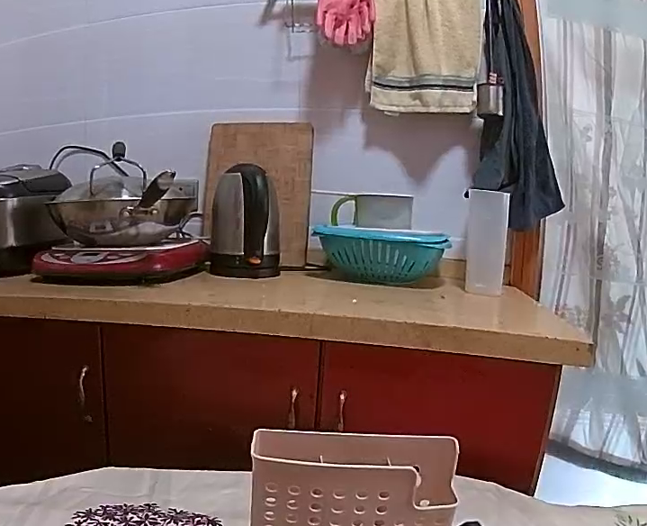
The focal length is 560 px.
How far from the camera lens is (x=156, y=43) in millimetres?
1355

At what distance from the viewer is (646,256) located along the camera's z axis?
1.45m

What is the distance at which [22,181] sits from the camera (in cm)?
106.9

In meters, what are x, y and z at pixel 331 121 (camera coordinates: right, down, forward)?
(0.029, -0.347, 1.330)

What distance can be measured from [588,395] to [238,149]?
3.931 ft

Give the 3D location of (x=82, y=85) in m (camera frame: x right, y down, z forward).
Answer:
(-0.632, -0.519, 1.382)

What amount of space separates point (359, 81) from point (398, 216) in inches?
15.02

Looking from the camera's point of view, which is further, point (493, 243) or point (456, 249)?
point (456, 249)

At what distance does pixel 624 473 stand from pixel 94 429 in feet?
5.08

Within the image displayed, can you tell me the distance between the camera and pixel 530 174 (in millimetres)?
1186

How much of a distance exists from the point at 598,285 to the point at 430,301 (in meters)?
0.80

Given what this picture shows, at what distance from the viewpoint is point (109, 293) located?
2.879ft

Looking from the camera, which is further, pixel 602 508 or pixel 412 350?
pixel 412 350

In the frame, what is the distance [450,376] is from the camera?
79.1 centimetres

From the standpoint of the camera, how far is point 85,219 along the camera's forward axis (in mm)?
1015

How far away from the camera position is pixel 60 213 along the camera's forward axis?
1014 mm

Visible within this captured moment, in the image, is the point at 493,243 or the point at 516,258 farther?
the point at 516,258

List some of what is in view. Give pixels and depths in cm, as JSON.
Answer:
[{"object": "kettle", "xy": [247, 222], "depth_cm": 108.4}, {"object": "pink perforated utensil holder", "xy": [346, 520], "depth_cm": 42.3}]
